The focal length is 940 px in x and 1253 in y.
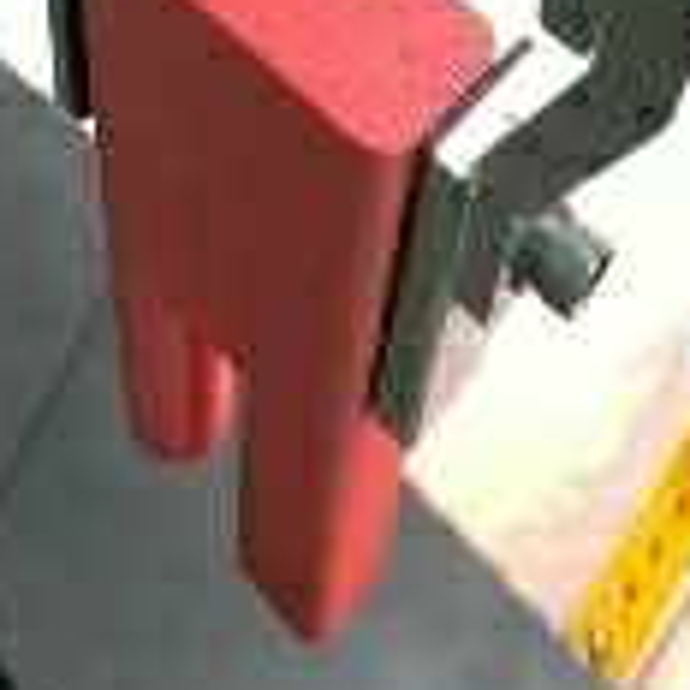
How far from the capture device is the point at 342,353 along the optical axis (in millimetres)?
129

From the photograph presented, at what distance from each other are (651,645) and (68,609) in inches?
10.96

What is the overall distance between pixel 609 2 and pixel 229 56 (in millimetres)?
44

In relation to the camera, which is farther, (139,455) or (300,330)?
(139,455)

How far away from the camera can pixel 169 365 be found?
176 mm

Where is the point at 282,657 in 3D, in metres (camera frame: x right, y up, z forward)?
(-0.027, -0.100, 0.393)

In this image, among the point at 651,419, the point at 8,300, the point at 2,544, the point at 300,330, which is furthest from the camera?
the point at 651,419

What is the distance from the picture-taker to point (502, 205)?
107 millimetres

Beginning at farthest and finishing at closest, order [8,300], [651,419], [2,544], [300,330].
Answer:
[651,419] > [8,300] > [2,544] > [300,330]

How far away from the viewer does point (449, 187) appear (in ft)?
0.350

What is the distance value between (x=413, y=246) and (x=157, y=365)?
77 mm

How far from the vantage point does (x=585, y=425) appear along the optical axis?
53.0 cm

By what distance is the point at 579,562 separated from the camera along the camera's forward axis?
0.518 metres

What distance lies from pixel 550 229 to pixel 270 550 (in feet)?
0.272

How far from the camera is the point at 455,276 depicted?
114 millimetres

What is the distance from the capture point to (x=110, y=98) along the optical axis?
0.459 feet

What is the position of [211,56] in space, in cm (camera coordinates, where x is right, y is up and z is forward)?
(-1.7, 2.7, 11.9)

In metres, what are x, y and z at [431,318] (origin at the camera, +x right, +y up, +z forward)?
(0.010, 0.002, 0.117)

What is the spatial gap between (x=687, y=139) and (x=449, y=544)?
230mm

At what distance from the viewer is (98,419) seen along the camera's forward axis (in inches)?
17.94

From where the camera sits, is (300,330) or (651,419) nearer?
(300,330)

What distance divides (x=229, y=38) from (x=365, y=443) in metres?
0.053
